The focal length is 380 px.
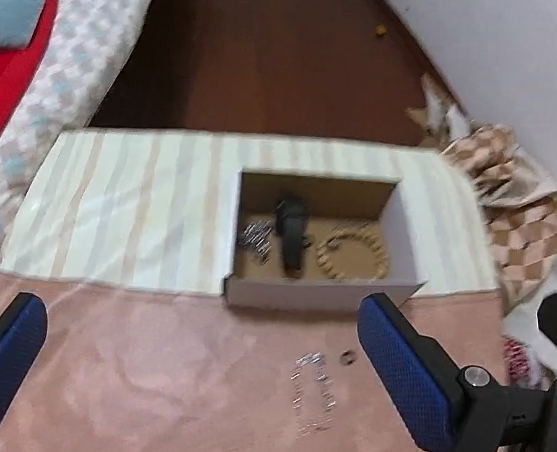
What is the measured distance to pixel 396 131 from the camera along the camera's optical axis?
122.4 centimetres

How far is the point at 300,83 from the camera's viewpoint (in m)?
1.296

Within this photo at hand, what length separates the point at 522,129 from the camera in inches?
36.07

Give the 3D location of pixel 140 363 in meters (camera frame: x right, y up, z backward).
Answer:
(-0.120, -0.129, -0.316)

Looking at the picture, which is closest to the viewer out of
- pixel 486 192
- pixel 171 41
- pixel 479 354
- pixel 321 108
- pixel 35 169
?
pixel 479 354

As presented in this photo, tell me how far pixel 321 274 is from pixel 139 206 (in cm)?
21.5

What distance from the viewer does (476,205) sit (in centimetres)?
46.8

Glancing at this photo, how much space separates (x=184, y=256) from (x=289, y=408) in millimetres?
187

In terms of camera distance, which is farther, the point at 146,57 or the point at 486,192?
the point at 146,57

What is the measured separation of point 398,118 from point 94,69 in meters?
1.034

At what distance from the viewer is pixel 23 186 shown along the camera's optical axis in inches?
15.59

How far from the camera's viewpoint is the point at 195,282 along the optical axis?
0.369 m

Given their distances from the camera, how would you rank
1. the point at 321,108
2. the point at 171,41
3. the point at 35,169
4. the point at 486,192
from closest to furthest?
the point at 35,169
the point at 486,192
the point at 321,108
the point at 171,41

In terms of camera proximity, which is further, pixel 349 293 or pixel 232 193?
pixel 232 193

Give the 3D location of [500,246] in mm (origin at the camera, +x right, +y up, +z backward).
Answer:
(507, -58, -754)

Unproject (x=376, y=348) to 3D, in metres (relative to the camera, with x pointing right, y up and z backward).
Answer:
(0.030, -0.036, -0.106)

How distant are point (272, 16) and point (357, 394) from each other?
5.505 ft

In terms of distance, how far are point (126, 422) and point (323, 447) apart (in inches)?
6.84

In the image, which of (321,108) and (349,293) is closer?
(349,293)

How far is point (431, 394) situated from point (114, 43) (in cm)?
73.0

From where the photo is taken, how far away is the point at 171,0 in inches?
62.49

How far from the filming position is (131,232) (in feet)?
1.272

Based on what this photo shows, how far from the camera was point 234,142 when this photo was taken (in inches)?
18.97
